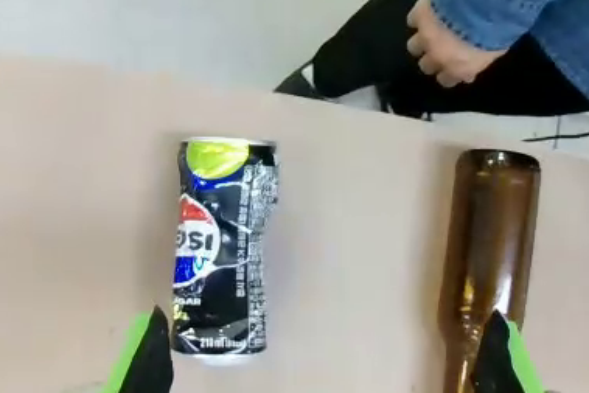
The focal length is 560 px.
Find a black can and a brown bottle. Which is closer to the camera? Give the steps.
Black can: at (227, 201), depth ≈ 27.1 cm
Brown bottle: at (496, 182), depth ≈ 31.0 cm
Depths: 27.1 < 31.0
Closer to the camera: black can
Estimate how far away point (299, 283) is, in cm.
32.7
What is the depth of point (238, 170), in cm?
27.1
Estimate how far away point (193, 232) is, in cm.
27.0
